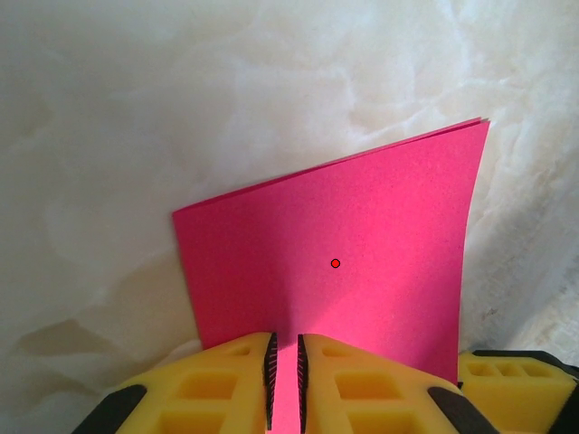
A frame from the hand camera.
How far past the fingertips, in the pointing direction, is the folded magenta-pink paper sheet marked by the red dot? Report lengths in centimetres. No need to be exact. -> 1cm.
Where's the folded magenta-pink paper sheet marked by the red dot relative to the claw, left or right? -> Right.
